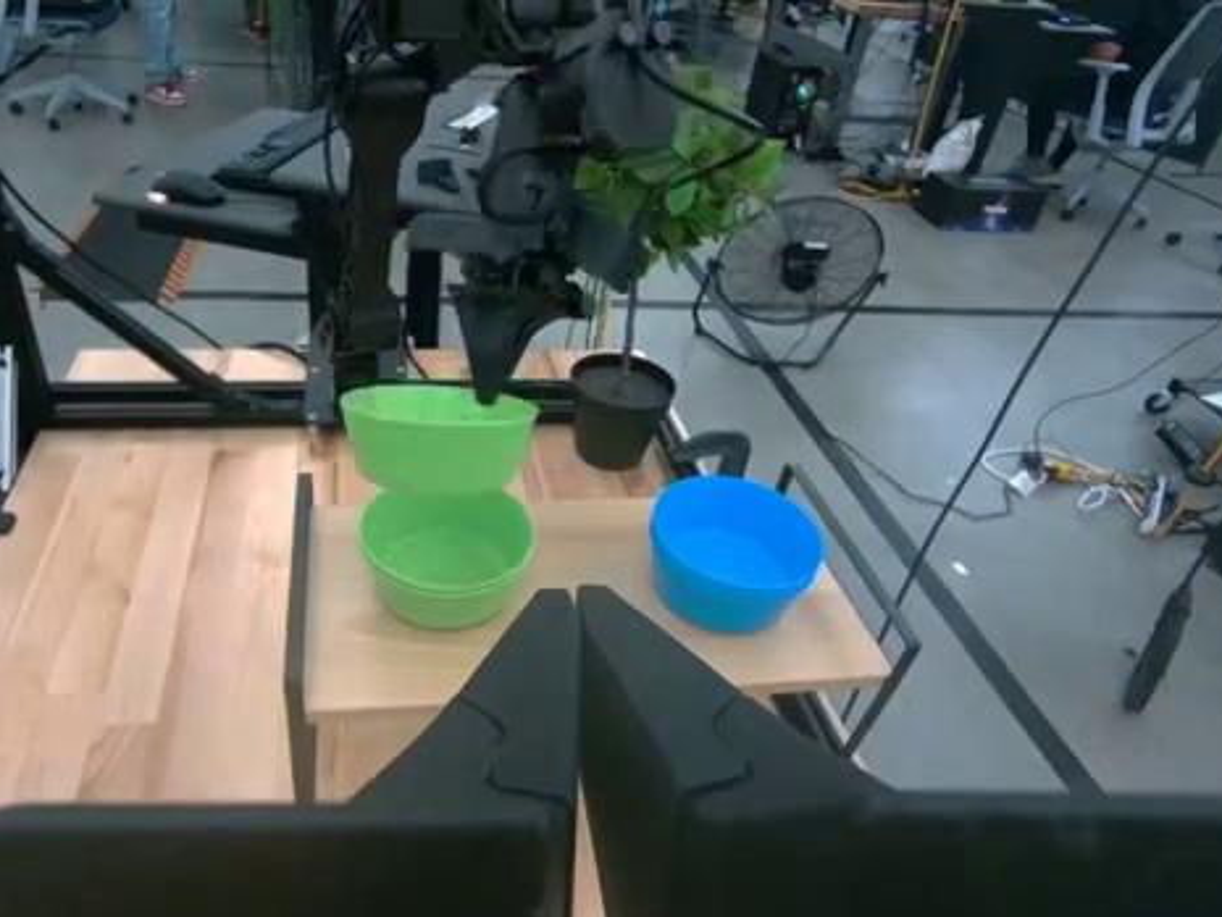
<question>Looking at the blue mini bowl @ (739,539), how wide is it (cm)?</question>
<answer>11.4 centimeters</answer>
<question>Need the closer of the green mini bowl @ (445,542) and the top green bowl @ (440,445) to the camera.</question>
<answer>The top green bowl</answer>
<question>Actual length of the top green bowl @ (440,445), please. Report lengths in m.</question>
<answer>0.116 meters</answer>
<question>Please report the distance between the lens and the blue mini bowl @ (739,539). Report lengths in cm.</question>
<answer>62.9 centimeters</answer>
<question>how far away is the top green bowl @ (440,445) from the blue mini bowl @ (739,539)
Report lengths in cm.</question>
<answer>24.2 centimeters</answer>
